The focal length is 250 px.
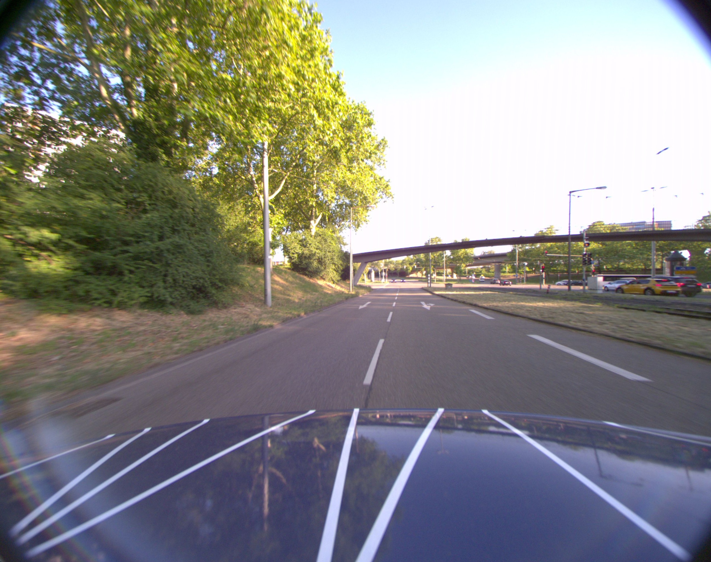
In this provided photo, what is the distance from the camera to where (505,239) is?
3215 cm

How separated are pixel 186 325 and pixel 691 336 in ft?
43.5

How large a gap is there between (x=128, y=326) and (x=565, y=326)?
1262 centimetres

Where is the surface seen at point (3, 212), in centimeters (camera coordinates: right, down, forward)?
(-888, -179, 628)

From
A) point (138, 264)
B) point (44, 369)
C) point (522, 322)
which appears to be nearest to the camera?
point (44, 369)

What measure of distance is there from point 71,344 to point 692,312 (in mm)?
19459

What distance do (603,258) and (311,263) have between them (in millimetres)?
84501

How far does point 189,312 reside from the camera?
860cm

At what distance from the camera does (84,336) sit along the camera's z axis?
595cm

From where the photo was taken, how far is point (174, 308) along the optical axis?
28.1ft

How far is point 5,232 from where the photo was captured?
6256mm

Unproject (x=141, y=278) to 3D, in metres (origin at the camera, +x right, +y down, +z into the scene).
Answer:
(-6.91, -0.19, 8.02)

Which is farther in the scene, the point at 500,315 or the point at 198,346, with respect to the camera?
the point at 500,315

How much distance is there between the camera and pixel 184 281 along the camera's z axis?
27.6 ft

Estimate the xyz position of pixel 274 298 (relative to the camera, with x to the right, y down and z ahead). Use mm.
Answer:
(-4919, 893, 14910)

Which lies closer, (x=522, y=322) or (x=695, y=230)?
(x=522, y=322)

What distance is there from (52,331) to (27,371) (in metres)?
1.81

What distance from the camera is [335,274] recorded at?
29691 millimetres

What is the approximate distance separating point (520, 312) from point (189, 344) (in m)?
11.7

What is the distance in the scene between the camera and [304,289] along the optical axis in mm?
20596

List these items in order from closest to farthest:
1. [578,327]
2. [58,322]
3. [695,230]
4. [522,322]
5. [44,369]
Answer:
[44,369] → [58,322] → [578,327] → [522,322] → [695,230]

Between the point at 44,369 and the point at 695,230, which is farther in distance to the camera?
the point at 695,230

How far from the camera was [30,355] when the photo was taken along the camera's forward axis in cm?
491
